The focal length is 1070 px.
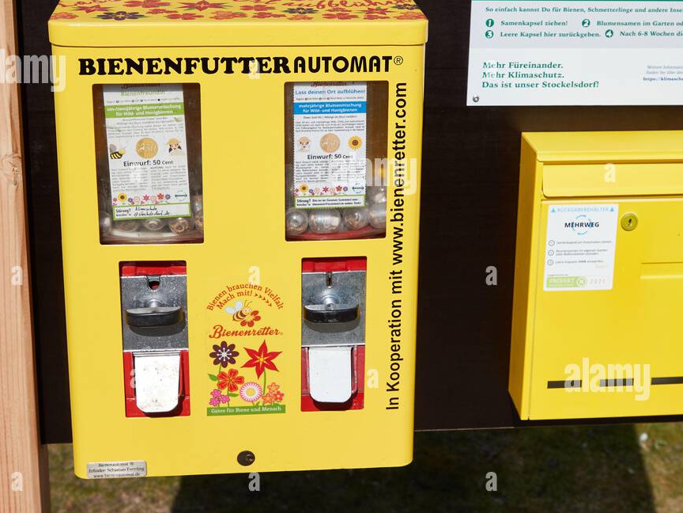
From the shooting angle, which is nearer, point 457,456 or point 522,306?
point 522,306

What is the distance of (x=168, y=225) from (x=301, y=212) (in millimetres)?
294

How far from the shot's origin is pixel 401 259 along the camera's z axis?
2.41 meters

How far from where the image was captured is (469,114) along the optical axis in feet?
8.46

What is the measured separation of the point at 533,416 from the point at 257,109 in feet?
3.40

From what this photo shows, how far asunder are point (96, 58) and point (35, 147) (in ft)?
1.36

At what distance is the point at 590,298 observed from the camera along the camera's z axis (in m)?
2.56

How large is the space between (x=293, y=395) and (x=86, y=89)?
836 millimetres

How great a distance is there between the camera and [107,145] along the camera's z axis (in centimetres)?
231

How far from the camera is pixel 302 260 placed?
2411 millimetres

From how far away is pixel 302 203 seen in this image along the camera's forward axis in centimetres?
237

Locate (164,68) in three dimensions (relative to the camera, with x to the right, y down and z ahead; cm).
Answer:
(-37, -39, 220)

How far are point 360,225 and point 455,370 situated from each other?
1.95ft

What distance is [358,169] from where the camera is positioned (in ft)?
7.78

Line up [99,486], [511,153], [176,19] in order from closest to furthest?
[176,19] < [511,153] < [99,486]

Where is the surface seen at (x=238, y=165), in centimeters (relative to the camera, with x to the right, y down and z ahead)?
(-22, -20, 230)

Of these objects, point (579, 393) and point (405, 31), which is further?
point (579, 393)

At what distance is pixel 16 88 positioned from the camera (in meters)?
2.41

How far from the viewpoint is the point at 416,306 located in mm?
2603

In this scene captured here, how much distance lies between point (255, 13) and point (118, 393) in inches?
35.9

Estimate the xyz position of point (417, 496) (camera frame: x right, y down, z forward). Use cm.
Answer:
(35, 109, 493)

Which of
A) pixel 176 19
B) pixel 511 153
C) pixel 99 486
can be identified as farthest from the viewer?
pixel 99 486
